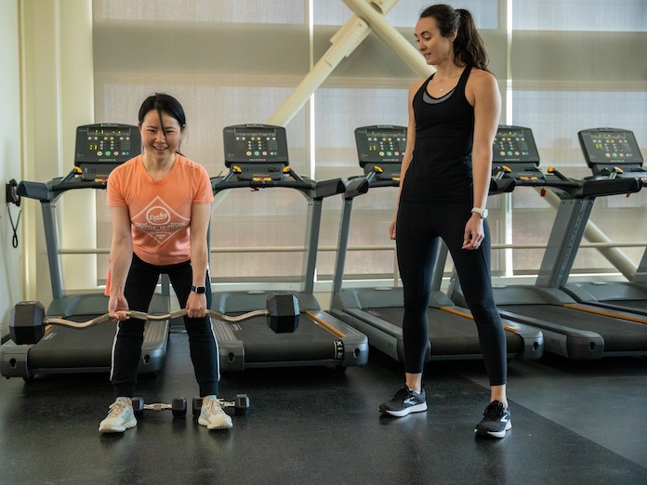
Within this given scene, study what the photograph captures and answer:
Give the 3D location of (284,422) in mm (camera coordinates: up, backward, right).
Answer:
(-745, -2809, -160)

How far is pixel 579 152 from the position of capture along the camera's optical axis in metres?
6.34

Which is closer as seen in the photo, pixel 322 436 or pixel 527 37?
pixel 322 436

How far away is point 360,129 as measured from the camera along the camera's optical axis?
4793 mm

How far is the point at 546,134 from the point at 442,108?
411 centimetres

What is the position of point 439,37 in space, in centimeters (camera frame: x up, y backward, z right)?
(76, -252, 43)

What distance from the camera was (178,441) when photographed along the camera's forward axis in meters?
2.54

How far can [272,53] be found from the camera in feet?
19.2

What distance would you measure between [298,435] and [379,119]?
3925 mm

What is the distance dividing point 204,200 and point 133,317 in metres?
0.51

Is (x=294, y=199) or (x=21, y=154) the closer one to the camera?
(x=21, y=154)

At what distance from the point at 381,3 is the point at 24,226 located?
3373 mm

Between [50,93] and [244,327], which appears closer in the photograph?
[244,327]

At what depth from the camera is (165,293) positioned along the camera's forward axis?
4715 millimetres

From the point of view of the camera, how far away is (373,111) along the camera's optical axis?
602cm

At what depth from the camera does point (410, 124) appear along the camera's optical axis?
9.14ft

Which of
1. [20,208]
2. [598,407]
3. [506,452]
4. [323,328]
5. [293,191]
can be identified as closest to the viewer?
[506,452]

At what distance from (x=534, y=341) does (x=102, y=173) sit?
285cm

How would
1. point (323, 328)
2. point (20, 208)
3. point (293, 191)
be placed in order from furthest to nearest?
point (293, 191) → point (20, 208) → point (323, 328)

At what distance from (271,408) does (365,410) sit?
421 millimetres

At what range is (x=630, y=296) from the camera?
535 centimetres

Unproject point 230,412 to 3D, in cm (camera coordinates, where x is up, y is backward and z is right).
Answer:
(-74, -295, -41)

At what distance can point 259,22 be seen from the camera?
583 centimetres
